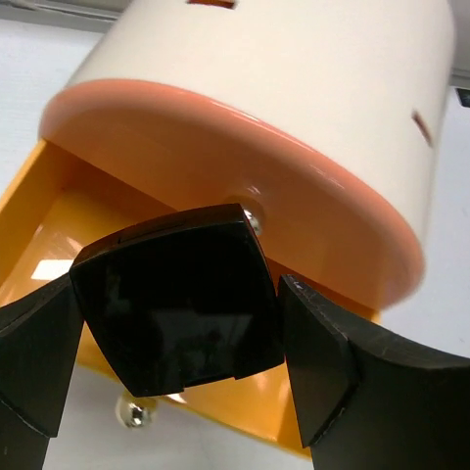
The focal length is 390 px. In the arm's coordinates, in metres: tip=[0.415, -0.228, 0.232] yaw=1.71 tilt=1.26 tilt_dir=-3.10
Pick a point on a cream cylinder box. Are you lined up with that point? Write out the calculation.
Cream cylinder box: at (282, 88)
Going straight down, the gripper lands at: (181, 281)
Error right in the image: about 0.030 m
Error up in the image: about 0.071 m
Image right, in the arm's axes = (cos(yaw), sin(yaw)) = (cos(1.71), sin(1.71)) = (-0.139, 0.990)
Image up, in the arm's axes = (-sin(yaw), cos(yaw)) = (-0.990, -0.139)
Move = error right * image right + error up * image up = 0.030 * (-0.139, 0.990) + 0.071 * (-0.990, -0.139) = (-0.074, 0.020) m
Target = tip + move = (0.415, -0.228) + (-0.074, 0.020) = (0.341, -0.208) m
Length of the move = sqrt((-0.074)^2 + 0.020^2) = 0.077 m
Lined up (within 0.02 m)? 0.077 >= 0.02, so no
